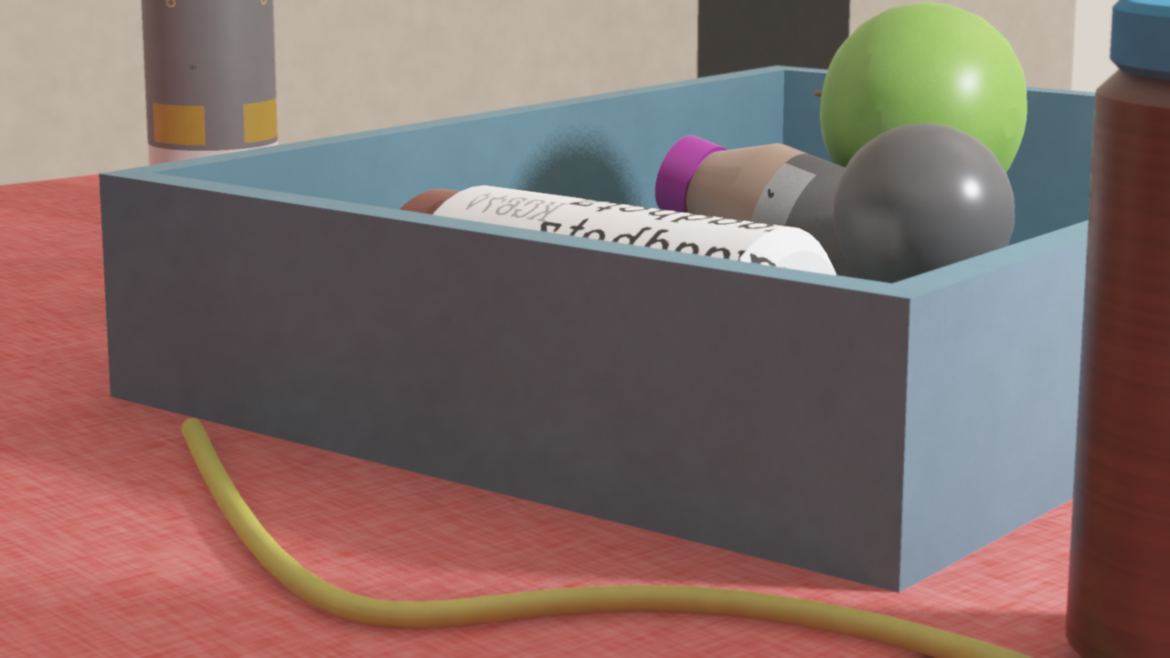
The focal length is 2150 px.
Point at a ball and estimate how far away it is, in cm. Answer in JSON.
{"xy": [920, 203], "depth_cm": 65.3}
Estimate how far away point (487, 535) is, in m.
0.578
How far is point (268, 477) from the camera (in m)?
0.628
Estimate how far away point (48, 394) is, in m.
0.718
